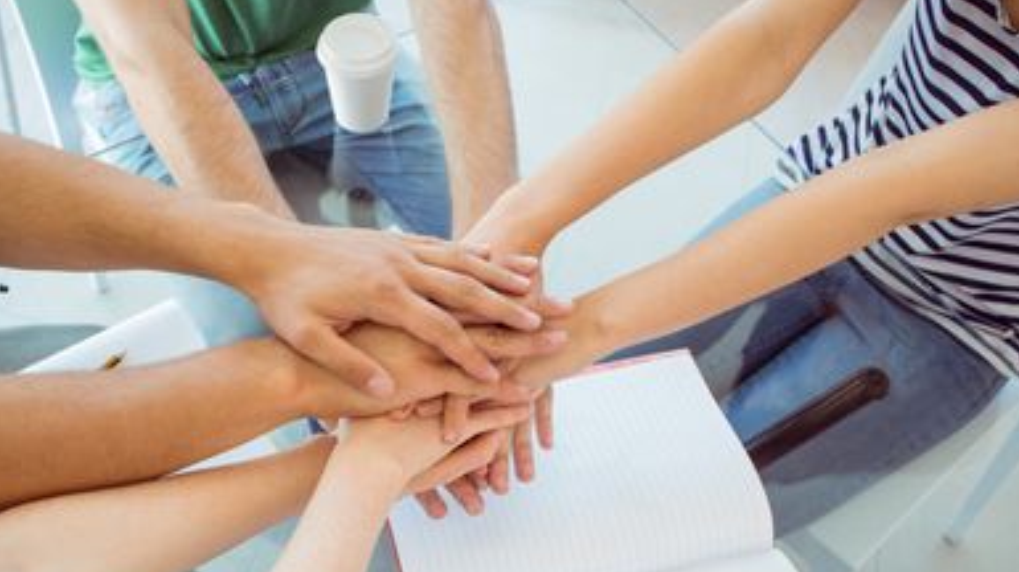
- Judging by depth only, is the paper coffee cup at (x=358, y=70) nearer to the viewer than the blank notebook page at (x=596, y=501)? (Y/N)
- N.
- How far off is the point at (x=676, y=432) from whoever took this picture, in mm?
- 786 mm or so.
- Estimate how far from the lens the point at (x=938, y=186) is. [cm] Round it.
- That's 77 cm.
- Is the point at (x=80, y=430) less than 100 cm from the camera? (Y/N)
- Y.
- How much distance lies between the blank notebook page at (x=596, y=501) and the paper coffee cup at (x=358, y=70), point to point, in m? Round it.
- Straight line: 0.38 m.
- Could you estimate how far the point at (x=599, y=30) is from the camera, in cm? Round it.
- The depth is 107 cm.
